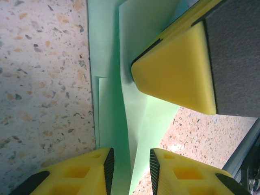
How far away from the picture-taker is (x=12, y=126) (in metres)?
0.07

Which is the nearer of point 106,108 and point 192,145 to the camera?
point 106,108

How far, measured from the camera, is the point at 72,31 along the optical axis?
3.12 inches

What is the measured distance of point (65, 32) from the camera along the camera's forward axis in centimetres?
7.7

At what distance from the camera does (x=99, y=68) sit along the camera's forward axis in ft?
0.30

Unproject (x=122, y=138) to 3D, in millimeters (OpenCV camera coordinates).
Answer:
(-5, 28, 104)

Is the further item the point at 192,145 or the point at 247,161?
the point at 247,161

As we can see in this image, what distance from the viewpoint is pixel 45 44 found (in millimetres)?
72

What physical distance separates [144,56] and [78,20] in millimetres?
40

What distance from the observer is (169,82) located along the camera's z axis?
0.224 feet

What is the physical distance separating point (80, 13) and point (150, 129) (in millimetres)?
88

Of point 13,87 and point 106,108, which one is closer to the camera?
point 13,87

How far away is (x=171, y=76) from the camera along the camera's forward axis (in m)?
0.07

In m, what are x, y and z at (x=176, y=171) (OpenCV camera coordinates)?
(0.020, 0.033, 0.069)

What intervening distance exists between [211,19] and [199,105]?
31 millimetres

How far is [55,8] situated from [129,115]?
0.07 meters

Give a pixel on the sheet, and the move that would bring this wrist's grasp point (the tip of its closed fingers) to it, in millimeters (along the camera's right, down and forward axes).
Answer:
(106, 40), offset (-15, -67, -1)

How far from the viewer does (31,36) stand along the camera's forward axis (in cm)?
6.8
